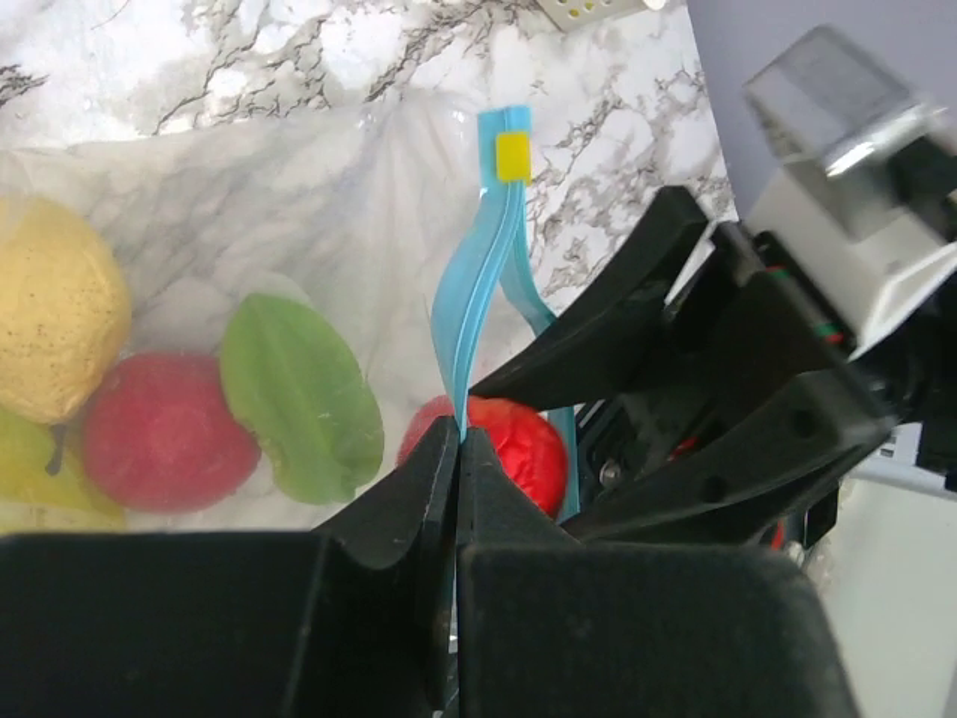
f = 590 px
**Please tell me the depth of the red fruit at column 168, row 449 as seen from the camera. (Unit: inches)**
approx. 9.4 in

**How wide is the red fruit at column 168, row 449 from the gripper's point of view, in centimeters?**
approx. 6.1 cm

